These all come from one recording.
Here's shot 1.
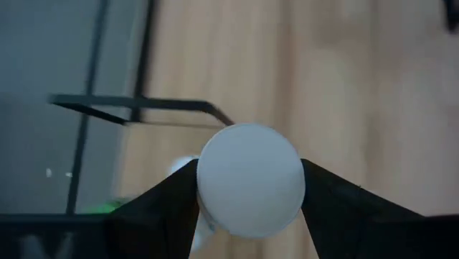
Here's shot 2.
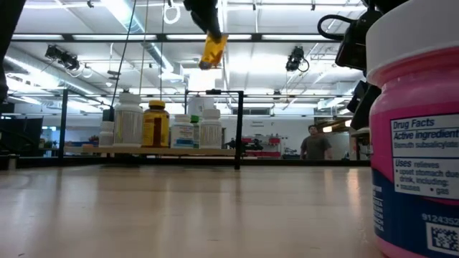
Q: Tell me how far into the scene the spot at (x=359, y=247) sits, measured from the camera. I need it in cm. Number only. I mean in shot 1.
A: 6.3
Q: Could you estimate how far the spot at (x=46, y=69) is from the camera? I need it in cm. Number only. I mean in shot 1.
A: 143.9
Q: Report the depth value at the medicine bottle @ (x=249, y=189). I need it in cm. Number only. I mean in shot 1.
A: 8.8
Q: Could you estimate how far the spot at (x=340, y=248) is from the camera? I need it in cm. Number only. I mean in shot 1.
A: 7.2
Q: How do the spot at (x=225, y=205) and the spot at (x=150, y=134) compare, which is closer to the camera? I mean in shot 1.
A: spot at (x=225, y=205)
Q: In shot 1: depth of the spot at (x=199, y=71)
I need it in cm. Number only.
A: 41.7
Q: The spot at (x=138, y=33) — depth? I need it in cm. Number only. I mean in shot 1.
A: 45.2
